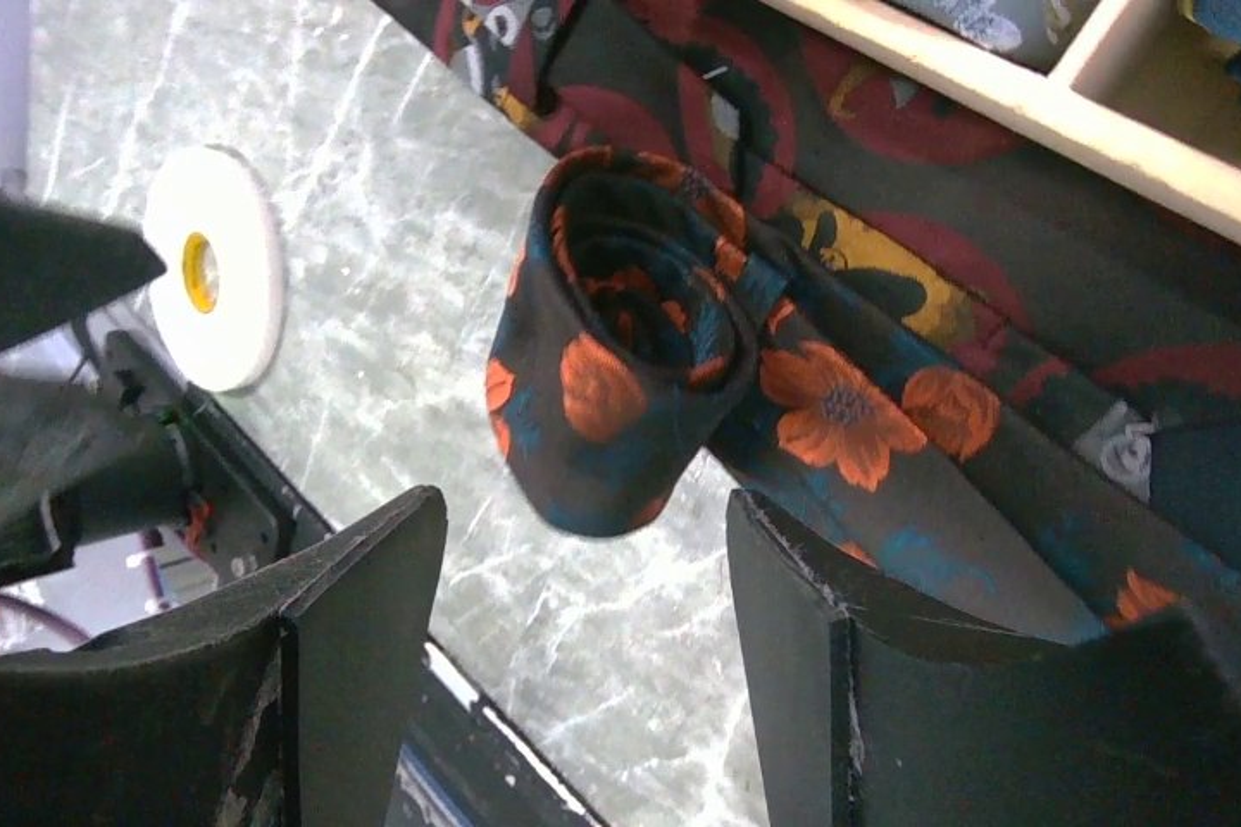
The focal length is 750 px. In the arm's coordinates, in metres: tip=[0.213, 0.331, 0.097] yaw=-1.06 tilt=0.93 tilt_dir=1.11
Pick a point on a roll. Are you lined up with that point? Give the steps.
Roll: pixel (211, 231)
Where the gripper would land if lowered straight down: (662, 478)
Gap right in the picture ≈ -0.293 m
Gap up in the picture ≈ 0.076 m
Picture right, in the arm's axes = (cos(yaw), sin(yaw)) = (cos(-1.06), sin(-1.06)) = (0.489, -0.872)
Picture up, in the arm's axes = (-sin(yaw), cos(yaw)) = (0.872, 0.489)
Move = gap right × picture right + gap up × picture up = -0.293 × (0.489, -0.872) + 0.076 × (0.872, 0.489) = (-0.077, 0.293) m
Target = tip + move = (0.213, 0.331) + (-0.077, 0.293) = (0.136, 0.624) m
Distance to move = √((-0.077)² + 0.293²) = 0.303 m
Lined up (within 0.02 m)? 0.303 ≥ 0.02, so no
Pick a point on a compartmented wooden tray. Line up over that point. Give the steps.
Compartmented wooden tray: pixel (1145, 145)
Where the gripper would land if lowered straight down: (662, 478)
Gap right in the picture ≈ 0.085 m
Gap up in the picture ≈ 0.064 m
Picture right, in the arm's axes = (cos(yaw), sin(yaw)) = (cos(-1.06), sin(-1.06)) = (0.489, -0.872)
Picture up, in the arm's axes = (-sin(yaw), cos(yaw)) = (0.872, 0.489)
Move = gap right × picture right + gap up × picture up = 0.085 × (0.489, -0.872) + 0.064 × (0.872, 0.489) = (0.097, -0.043) m
Target = tip + move = (0.213, 0.331) + (0.097, -0.043) = (0.310, 0.288) m
Distance to move = √(0.097² + (-0.043)²) = 0.106 m
Lined up to begin with (within 0.02 m)? 0.106 ≥ 0.02, so no
